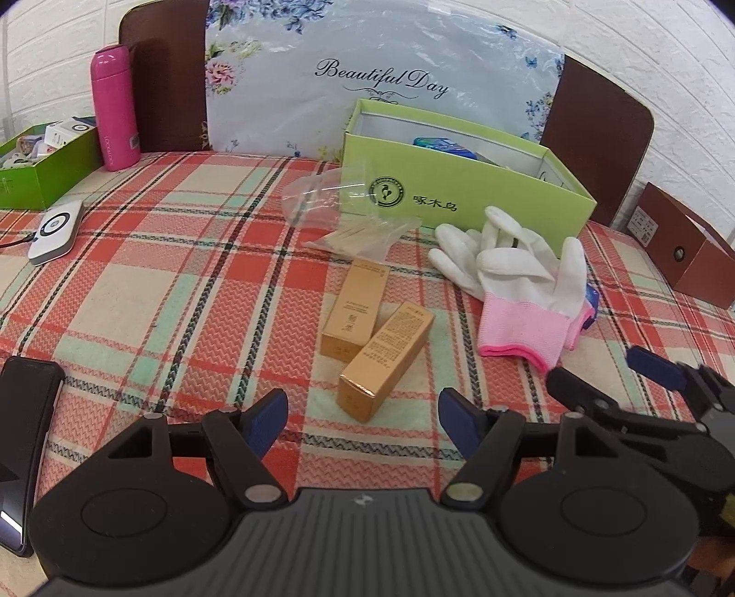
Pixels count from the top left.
- How much distance separates the camera from point x=97, y=377? Reply in plain English.
- The distance between the camera and point x=97, y=377 comes out to 180 mm.
- 100 mm: is point x=531, y=465 farther than that from the camera? Return a boolean.
- true
- camera to point x=304, y=79 distance pls
Reply in plain English.
- By my estimate, point x=304, y=79 is 369 mm from the camera.
